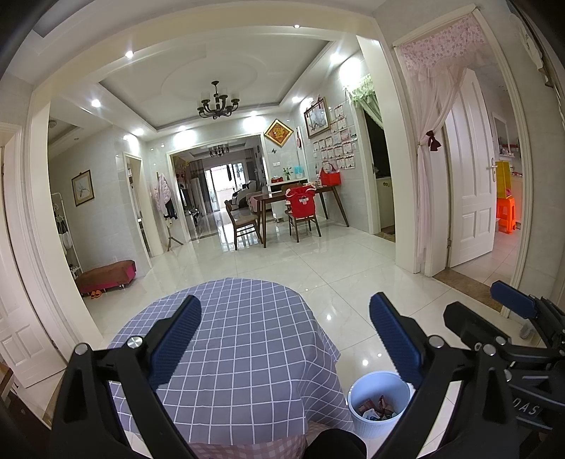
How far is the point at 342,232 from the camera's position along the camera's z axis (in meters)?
3.303

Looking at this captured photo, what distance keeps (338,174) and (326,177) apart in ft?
0.658

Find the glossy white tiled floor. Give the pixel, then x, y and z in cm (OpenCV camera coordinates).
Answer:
(353, 268), at (69.5, 33.7, 211.6)

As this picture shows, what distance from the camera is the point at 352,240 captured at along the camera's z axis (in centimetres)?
289.4

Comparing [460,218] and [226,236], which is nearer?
[460,218]

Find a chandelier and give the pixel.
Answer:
(216, 104)

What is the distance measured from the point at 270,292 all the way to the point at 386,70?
6.155 feet

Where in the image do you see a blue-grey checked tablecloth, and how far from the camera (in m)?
(243,353), 0.361 m

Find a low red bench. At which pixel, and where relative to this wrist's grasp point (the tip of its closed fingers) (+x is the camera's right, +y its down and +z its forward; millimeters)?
(105, 275), offset (-2654, 562, 2242)

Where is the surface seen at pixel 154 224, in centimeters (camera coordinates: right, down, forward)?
(-255.0, -21.4, 370.0)

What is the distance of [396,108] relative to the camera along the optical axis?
1.370 m

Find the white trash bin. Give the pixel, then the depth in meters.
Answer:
(379, 406), 0.640 meters

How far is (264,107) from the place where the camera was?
13.258 ft

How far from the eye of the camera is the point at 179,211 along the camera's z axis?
4231 mm

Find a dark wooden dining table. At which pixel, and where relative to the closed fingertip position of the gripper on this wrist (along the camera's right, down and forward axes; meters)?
(277, 195), offset (-0.114, -0.656, 3.224)

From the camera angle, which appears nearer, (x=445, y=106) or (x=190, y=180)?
(x=445, y=106)

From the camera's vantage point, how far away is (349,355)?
3.572 ft

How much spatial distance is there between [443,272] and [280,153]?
4098 mm

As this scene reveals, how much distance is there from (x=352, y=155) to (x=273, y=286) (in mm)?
2775

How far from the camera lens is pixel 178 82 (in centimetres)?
218.4

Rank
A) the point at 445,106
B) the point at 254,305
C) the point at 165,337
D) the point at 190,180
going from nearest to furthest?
the point at 165,337, the point at 254,305, the point at 445,106, the point at 190,180

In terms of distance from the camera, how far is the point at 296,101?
3.863 metres

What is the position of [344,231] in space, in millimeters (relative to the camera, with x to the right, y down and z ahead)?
(934, -61, 3337)
